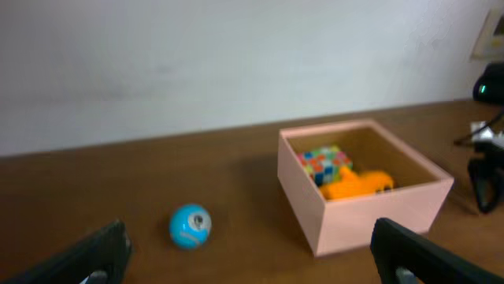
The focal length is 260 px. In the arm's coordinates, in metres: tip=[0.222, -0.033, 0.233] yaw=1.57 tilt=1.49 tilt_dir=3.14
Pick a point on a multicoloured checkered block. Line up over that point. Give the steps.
Multicoloured checkered block: at (323, 161)
Going straight down, the gripper lands: below the picture
Error right in the picture ≈ 0.122 m
Error up in the picture ≈ 0.303 m
Picture right, in the arm's axes = (cos(yaw), sin(yaw)) = (cos(1.57), sin(1.57)) = (0.001, 1.000)
Picture up, in the arm's axes = (-sin(yaw), cos(yaw)) = (-1.000, 0.001)
Move = error right · picture right + error up · picture up = 0.122 · (0.001, 1.000) + 0.303 · (-1.000, 0.001) = (-0.303, 0.122) m
New position = tip + move = (0.222, -0.033) + (-0.303, 0.122) = (-0.081, 0.089) m
Distance to move = √((-0.303)² + 0.122²) = 0.327 m
Lined up to begin with (within 0.02 m)? 0.327 ≥ 0.02, so no
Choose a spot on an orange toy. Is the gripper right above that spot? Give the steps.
Orange toy: at (373, 182)
Going straight down, the gripper lands: below the picture
Error right in the picture ≈ 0.181 m
Error up in the picture ≈ 0.235 m
Picture right, in the arm's axes = (cos(yaw), sin(yaw)) = (cos(1.57), sin(1.57)) = (0.001, 1.000)
Picture up, in the arm's axes = (-sin(yaw), cos(yaw)) = (-1.000, 0.001)
Move = error right · picture right + error up · picture up = 0.181 · (0.001, 1.000) + 0.235 · (-1.000, 0.001) = (-0.235, 0.181) m
New position = tip + move = (0.222, -0.033) + (-0.235, 0.181) = (-0.013, 0.148) m
Distance to move = √((-0.235)² + 0.181²) = 0.297 m
Lined up (within 0.02 m)? 0.297 ≥ 0.02, so no
